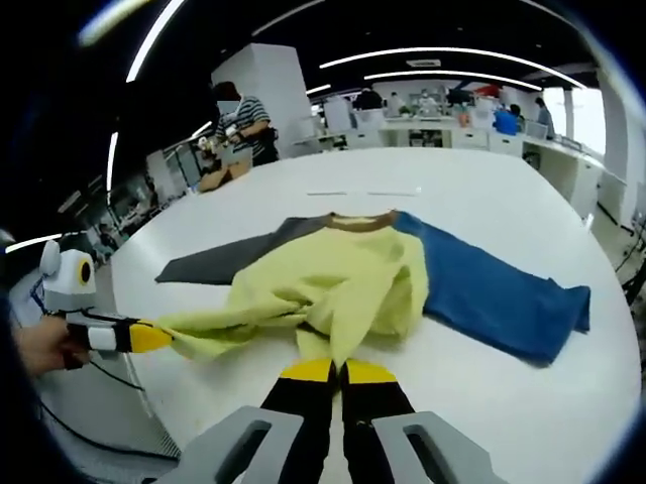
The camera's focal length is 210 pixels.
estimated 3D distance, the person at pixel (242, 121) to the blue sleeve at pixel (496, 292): 1728 mm
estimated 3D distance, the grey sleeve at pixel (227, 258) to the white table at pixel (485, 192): 588 mm
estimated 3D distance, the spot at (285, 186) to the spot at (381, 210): 432 mm
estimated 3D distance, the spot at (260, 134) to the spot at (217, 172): 504 mm
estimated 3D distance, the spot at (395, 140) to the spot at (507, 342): 3047 mm
